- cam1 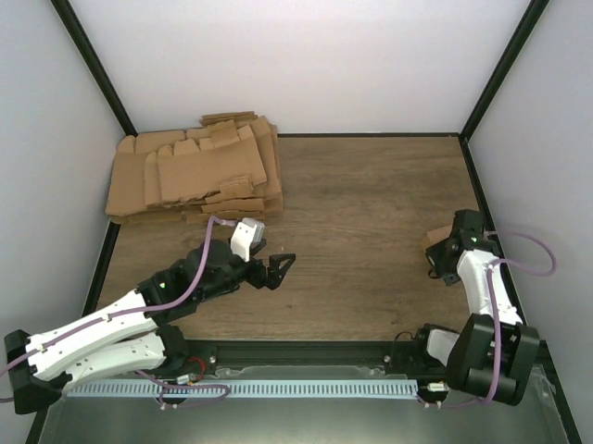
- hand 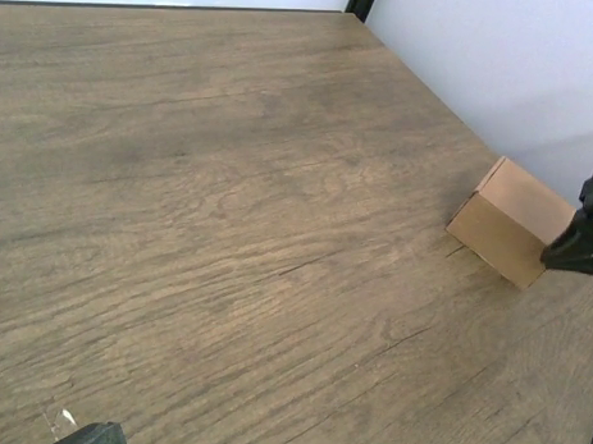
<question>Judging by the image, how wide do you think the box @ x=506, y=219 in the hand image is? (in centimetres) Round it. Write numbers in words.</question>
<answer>Nine centimetres.</answer>
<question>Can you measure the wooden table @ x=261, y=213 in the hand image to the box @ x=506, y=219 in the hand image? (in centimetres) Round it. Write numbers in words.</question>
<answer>Twenty-five centimetres.</answer>
